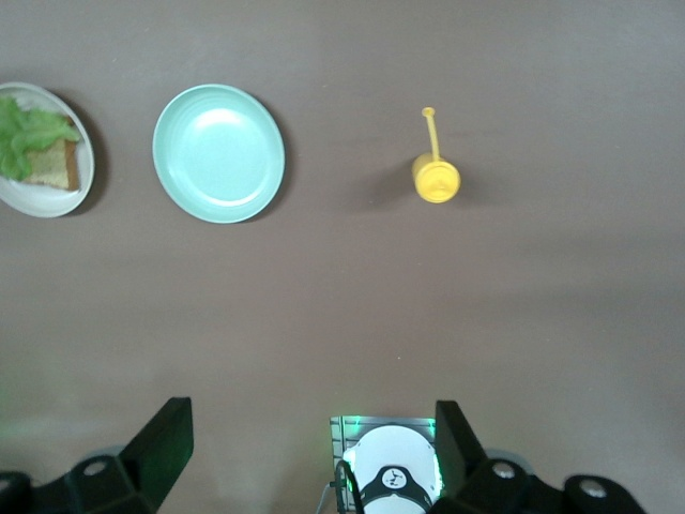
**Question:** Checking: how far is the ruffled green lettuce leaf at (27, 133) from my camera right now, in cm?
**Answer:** The depth is 61.9 centimeters.

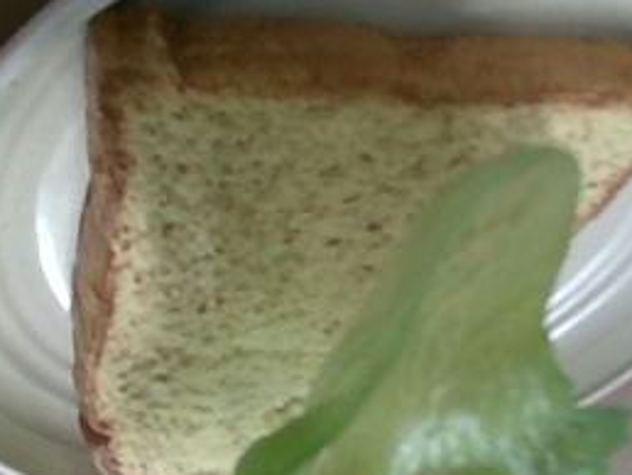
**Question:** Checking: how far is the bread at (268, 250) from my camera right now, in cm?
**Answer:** The depth is 18.8 centimeters.

